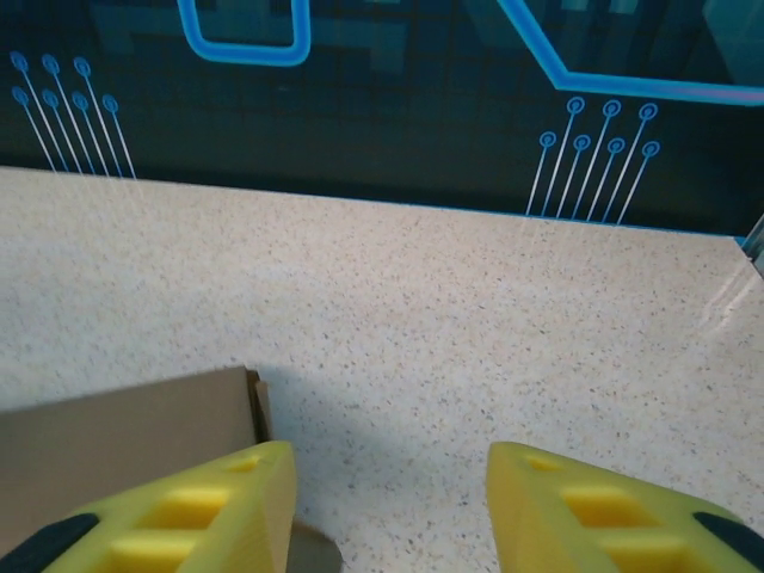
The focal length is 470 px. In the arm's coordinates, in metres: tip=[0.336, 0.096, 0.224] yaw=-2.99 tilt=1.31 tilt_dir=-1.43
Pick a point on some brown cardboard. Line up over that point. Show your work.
Brown cardboard: pixel (73, 453)
Spot straight below the gripper: below the picture
Offset right in the picture ≈ -0.171 m
Offset up in the picture ≈ 0.088 m
Picture right, in the arm's axes = (cos(yaw), sin(yaw)) = (cos(-2.99), sin(-2.99)) = (-0.989, -0.151)
Picture up, in the arm's axes = (-sin(yaw), cos(yaw)) = (0.151, -0.989)
Move = offset right × picture right + offset up × picture up = -0.171 × (-0.989, -0.151) + 0.088 × (0.151, -0.989) = (0.182, -0.061) m
New position = tip + move = (0.336, 0.096) + (0.182, -0.061) = (0.518, 0.035) m
Length of the move = √(0.182² + (-0.061)²) = 0.192 m
Already lined up (within 0.02 m)? 0.192 ≥ 0.02, so no
